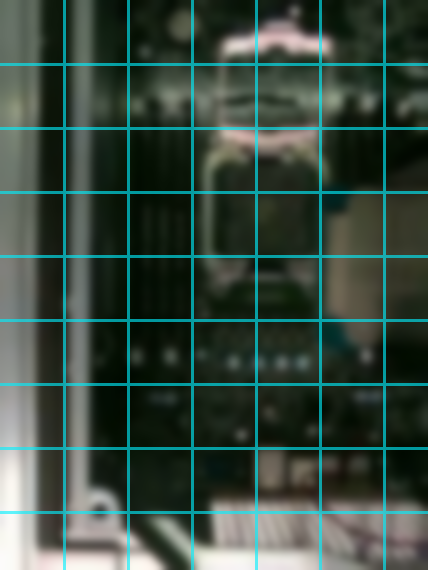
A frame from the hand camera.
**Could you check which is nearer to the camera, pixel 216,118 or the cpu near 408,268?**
cpu near 408,268

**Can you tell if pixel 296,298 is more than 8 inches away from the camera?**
Yes

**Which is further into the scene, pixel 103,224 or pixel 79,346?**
pixel 103,224

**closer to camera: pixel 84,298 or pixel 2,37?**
pixel 84,298

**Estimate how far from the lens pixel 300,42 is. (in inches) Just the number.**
12.2

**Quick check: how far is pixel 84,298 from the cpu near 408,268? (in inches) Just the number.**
4.2

